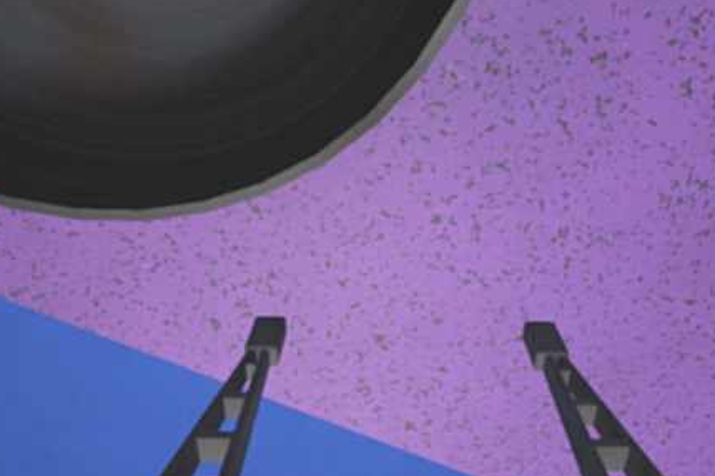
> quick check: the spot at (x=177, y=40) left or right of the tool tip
left
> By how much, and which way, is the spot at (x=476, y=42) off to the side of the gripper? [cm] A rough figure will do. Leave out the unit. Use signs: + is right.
2
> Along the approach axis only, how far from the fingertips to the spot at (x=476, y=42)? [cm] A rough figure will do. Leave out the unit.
4
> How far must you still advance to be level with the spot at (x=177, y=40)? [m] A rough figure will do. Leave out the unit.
0.03
